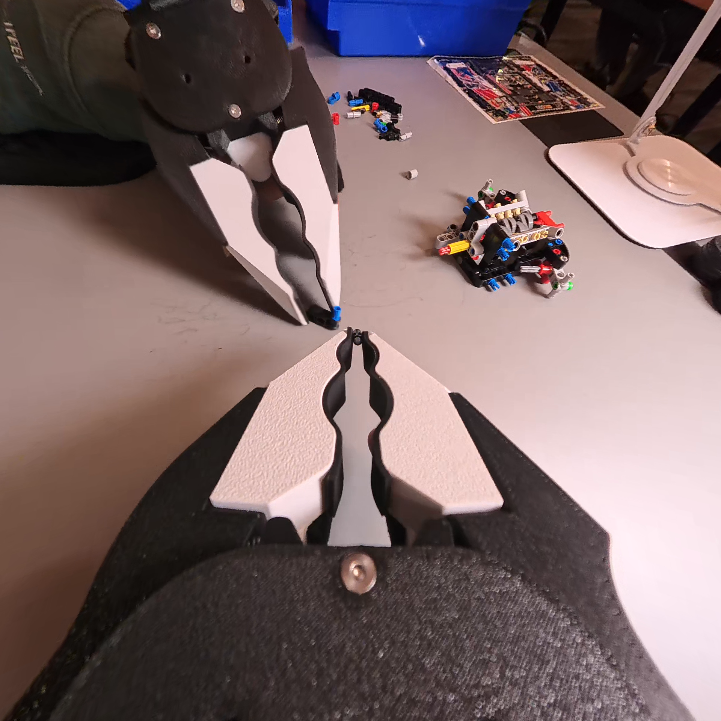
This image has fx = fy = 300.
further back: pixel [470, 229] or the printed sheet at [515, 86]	printed sheet at [515, 86]
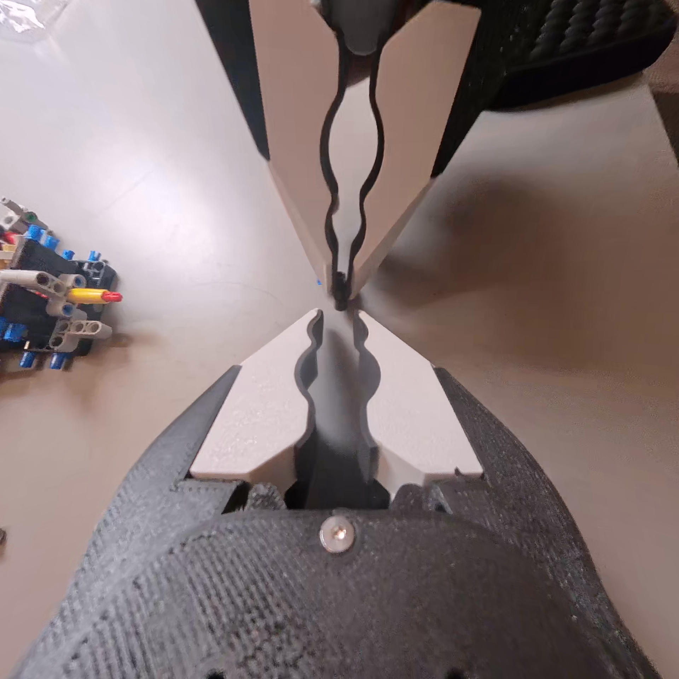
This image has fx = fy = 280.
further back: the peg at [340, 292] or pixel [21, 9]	pixel [21, 9]
